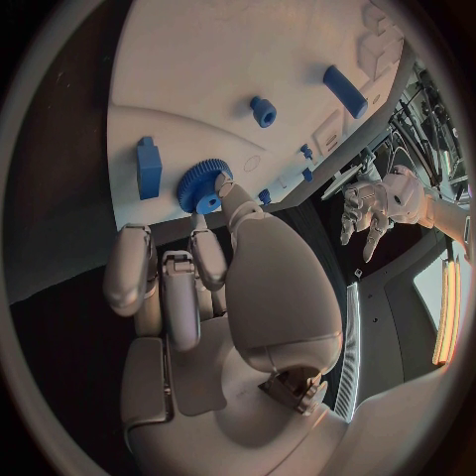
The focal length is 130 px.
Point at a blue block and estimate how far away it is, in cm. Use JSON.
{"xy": [149, 166], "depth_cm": 5.7}
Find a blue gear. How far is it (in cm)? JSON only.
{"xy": [202, 185], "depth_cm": 11.7}
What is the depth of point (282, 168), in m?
0.202
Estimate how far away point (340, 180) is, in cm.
112.7
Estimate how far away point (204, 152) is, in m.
0.101
